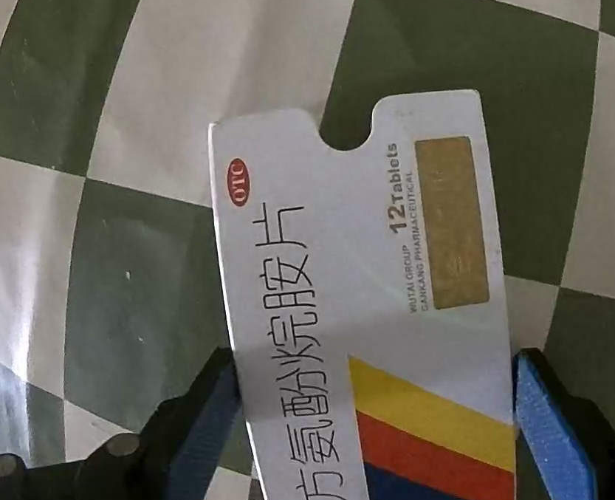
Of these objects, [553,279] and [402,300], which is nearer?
[402,300]

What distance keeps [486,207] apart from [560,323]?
0.176ft

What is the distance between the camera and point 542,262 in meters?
0.124

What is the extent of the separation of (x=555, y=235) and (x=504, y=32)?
2.65 inches

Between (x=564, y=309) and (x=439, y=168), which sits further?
(x=564, y=309)

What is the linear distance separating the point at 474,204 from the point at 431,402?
4.9 cm

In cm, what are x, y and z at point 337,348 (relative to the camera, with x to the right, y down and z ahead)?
(0.7, 2.3, 10.5)

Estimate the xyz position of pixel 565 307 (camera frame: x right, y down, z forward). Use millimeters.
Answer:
(79, 19, 123)

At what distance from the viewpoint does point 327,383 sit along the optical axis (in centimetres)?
10.6

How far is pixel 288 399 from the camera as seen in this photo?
4.25 inches

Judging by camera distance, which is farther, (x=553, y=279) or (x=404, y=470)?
(x=553, y=279)

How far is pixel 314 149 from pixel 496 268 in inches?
2.07

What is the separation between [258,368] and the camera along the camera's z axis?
109 millimetres

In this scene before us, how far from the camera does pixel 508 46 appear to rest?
0.123 metres

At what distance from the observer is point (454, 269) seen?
0.335ft

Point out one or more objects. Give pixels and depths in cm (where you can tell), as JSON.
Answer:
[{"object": "green-and-white checkered tablecloth", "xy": [91, 86]}, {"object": "flat white tablet box", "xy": [364, 322], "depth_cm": 10.4}]

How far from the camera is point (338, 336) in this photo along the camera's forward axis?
0.105 m

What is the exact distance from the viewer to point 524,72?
0.122m
